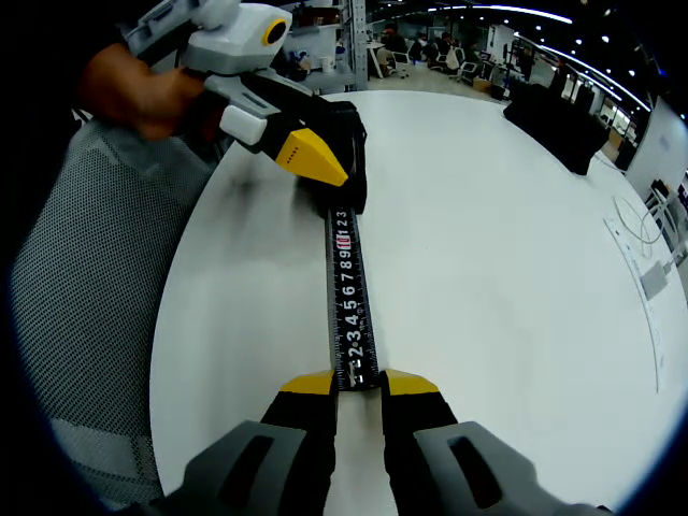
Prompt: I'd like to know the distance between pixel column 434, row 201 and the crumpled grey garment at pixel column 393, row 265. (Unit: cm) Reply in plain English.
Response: The camera can't see the crumpled grey garment from here.

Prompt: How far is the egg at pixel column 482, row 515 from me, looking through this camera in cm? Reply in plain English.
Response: I can't find the egg in this picture.

Prompt: Judging from the image, how far is the case at pixel column 346, row 133 from pixel column 344, row 309 in cm? Reply in plain English.
Response: The real-world distance between the case at pixel column 346, row 133 and pixel column 344, row 309 is approximately 12.0 centimeters.

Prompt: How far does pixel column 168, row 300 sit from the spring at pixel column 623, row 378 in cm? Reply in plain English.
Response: This photo doesn't show any spring.

